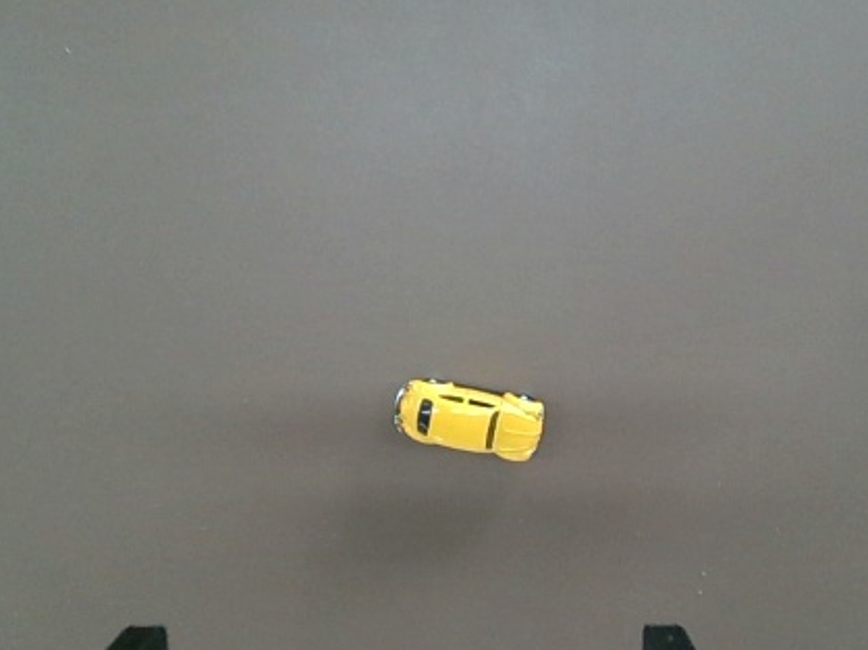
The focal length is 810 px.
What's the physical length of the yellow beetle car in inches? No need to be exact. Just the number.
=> 4
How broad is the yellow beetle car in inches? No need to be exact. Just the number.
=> 2
